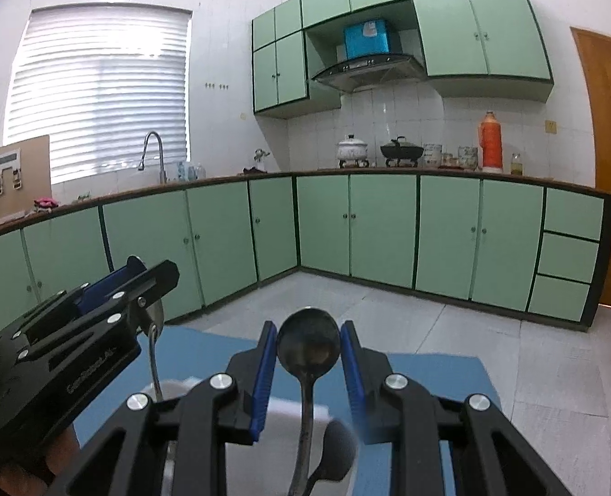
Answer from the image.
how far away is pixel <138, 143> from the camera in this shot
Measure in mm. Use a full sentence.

From where the picture was taken, pixel <138, 143> is about 1582 mm away.

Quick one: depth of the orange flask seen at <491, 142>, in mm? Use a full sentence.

The orange flask seen at <491, 142> lies at roughly 1150 mm from the camera.

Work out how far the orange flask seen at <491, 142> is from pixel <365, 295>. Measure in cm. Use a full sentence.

The actual distance between the orange flask seen at <491, 142> and pixel <365, 295> is close to 119.1 cm.

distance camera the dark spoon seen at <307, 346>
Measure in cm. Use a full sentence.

The camera sees the dark spoon seen at <307, 346> at a depth of 11.3 cm.

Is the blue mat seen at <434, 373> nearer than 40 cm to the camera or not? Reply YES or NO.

YES

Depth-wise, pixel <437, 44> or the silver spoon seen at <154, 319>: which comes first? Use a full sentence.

Between pixel <437, 44> and the silver spoon seen at <154, 319>, the one that comes first in depth is the silver spoon seen at <154, 319>.

